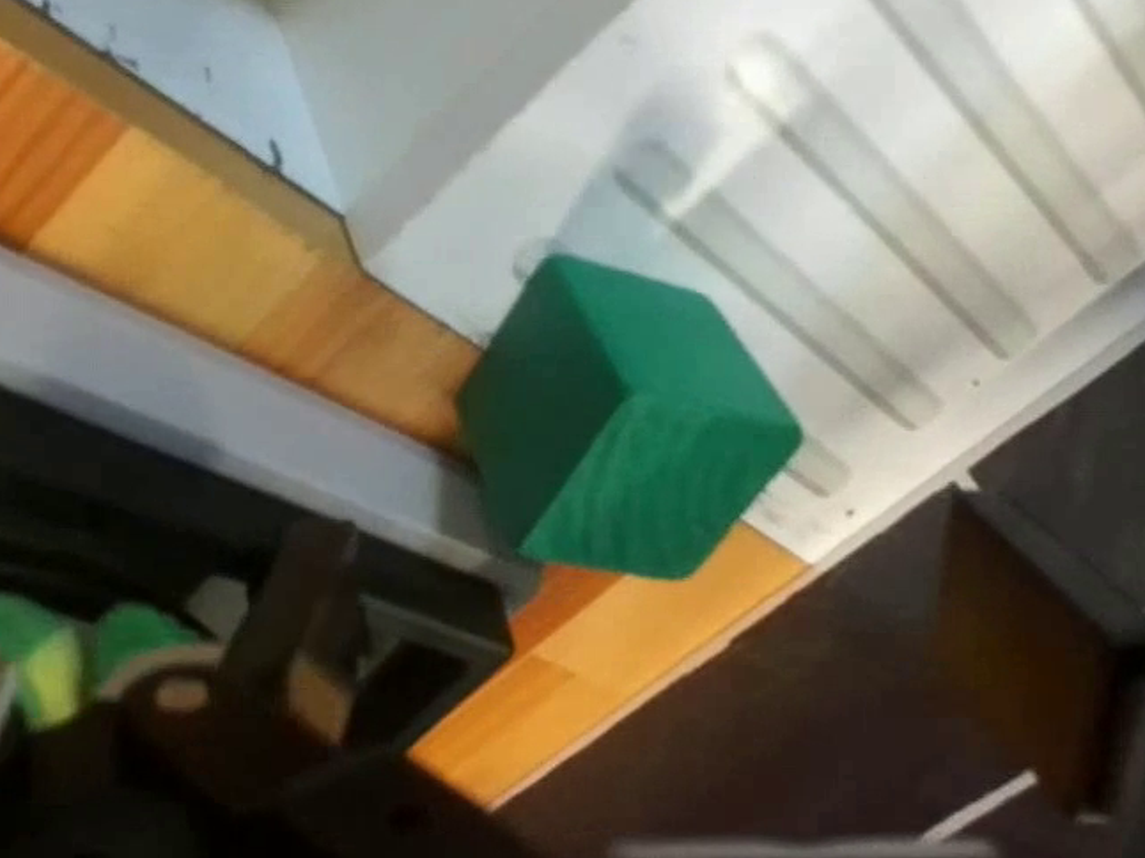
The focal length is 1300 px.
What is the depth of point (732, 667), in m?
0.238
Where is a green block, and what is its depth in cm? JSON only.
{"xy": [626, 422], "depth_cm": 15.2}
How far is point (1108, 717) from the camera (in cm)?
12.5
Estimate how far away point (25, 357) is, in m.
0.143
